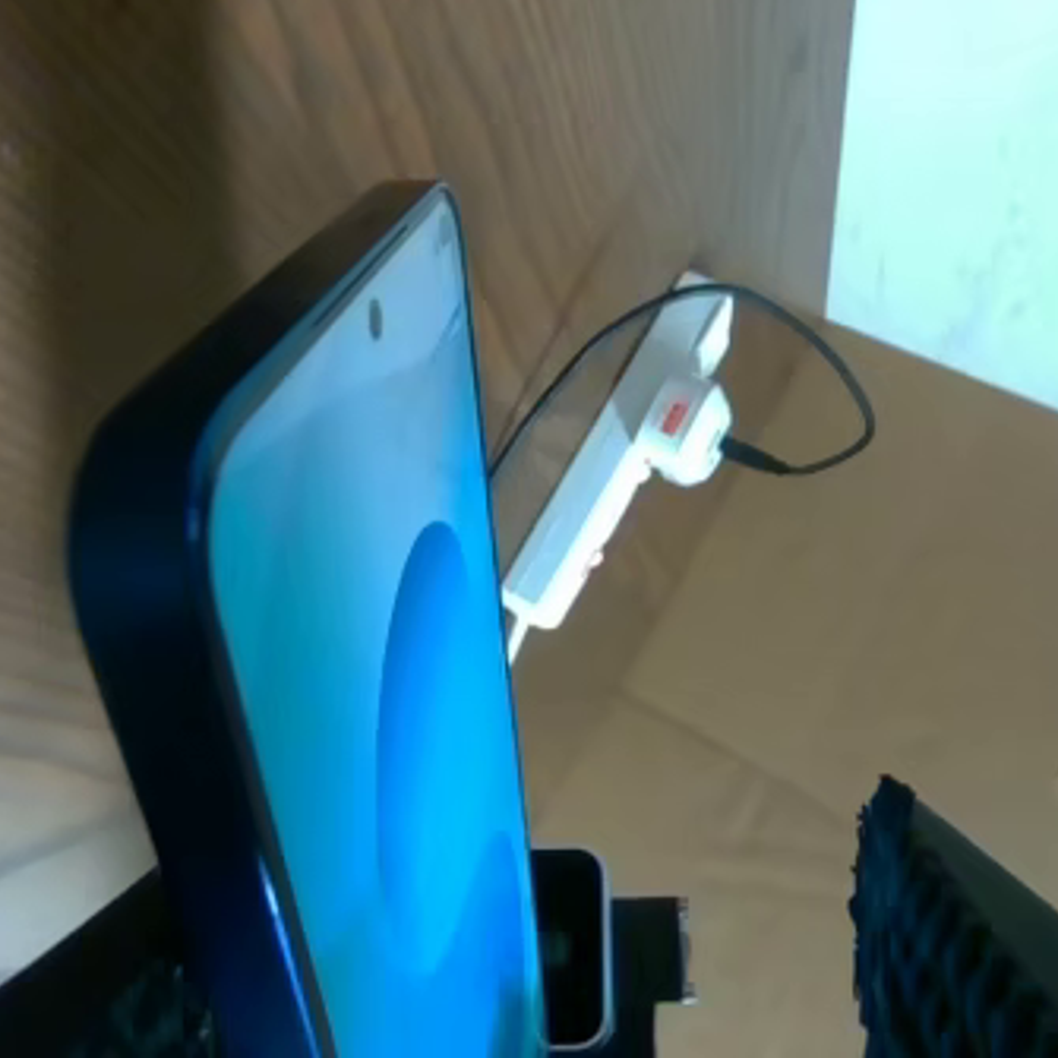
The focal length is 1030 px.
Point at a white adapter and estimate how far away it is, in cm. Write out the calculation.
Location: (661, 424)
Edges: (548, 628), (731, 311)
Apparent span = √((731 - 548)² + (628 - 311)²) = 366 px
Physical span ≈ 20.3 cm
Depth = focal length × physical span / apparent span = 1030 × 20.3 / 366 = 57.1 cm
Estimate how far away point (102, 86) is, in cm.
19.5
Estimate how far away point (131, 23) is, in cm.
19.4
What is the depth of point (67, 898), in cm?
31.3
